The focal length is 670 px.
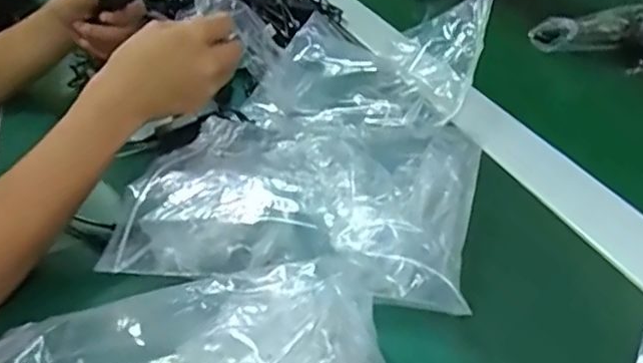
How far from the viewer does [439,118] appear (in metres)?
0.581

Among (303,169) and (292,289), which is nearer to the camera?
(292,289)

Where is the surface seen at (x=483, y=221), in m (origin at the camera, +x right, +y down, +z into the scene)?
(0.149, 0.036, 0.616)

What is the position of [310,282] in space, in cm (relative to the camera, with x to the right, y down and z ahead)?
(-0.6, 5.5, 36.6)

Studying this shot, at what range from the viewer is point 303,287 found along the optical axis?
1.194ft

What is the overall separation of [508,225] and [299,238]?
0.243 meters

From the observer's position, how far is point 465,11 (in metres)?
0.649

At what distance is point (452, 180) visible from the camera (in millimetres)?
495

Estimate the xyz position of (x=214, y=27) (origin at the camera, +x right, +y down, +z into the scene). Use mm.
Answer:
(-81, -117, 509)

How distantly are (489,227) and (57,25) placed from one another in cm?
51.8

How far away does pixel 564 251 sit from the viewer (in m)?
0.643

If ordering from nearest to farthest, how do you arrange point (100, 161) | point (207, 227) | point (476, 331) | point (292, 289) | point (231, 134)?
1. point (292, 289)
2. point (207, 227)
3. point (100, 161)
4. point (231, 134)
5. point (476, 331)

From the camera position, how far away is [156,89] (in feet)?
1.646

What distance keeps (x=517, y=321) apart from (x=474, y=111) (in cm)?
21.2

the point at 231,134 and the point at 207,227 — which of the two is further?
the point at 231,134

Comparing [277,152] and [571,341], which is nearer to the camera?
[277,152]

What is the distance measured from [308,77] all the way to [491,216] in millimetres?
212

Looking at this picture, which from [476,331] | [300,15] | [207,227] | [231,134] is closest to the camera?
[207,227]

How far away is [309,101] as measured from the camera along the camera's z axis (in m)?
0.645

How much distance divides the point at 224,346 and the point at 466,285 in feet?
1.137

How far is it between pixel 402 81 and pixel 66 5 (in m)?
0.360

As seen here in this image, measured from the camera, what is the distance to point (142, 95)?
1.612ft

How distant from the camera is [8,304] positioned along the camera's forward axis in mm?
475
